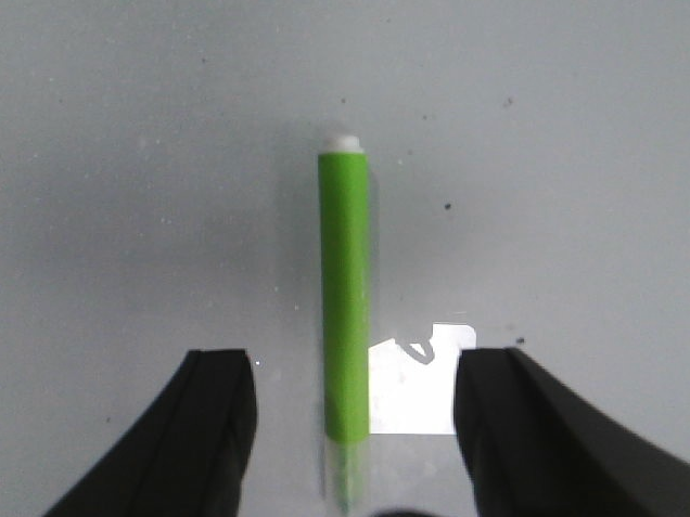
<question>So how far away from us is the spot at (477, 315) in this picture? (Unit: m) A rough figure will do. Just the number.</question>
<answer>0.19</answer>
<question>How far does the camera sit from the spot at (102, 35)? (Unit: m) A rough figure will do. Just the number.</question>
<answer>0.18</answer>
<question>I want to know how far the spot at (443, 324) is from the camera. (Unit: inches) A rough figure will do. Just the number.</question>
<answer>8</answer>
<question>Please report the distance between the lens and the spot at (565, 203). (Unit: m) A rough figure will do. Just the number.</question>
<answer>0.19</answer>
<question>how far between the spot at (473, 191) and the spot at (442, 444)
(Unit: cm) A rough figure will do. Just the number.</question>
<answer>9</answer>
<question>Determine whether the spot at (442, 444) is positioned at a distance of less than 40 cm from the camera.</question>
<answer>Yes.</answer>
